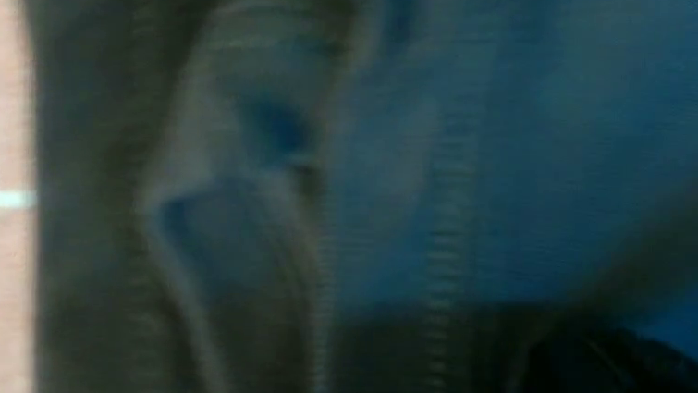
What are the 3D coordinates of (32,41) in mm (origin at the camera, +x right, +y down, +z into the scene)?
(-46, -23, 118)

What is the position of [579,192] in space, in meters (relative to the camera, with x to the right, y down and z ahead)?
(0.031, -0.001, 0.118)

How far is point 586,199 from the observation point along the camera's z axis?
0.117 metres

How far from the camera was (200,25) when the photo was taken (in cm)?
12.1

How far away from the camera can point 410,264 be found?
0.374 feet

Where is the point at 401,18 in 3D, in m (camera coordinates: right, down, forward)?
(0.007, -0.025, 0.119)

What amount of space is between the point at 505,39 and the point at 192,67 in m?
0.045

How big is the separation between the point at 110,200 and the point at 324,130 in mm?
35

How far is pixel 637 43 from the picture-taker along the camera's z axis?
0.121 m

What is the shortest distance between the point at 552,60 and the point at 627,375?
1.71 inches

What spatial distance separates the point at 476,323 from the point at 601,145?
0.030 metres

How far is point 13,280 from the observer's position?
0.129 metres

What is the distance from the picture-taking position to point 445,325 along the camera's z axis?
0.113m

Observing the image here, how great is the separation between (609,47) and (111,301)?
0.271 ft

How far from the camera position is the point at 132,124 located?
123mm

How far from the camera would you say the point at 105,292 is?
0.420 feet

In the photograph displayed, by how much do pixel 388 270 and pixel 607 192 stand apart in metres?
0.032

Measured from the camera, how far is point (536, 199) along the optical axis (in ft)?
0.382
